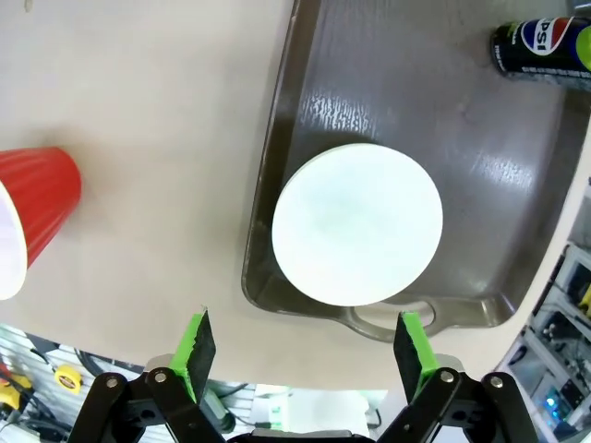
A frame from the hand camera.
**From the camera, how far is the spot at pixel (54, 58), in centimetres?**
19.4

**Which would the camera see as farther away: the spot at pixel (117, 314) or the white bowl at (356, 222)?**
spot at pixel (117, 314)

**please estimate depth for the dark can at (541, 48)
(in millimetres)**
156

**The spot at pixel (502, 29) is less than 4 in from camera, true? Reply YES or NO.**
NO

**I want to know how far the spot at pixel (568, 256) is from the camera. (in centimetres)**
141.6

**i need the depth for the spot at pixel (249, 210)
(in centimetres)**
26.1

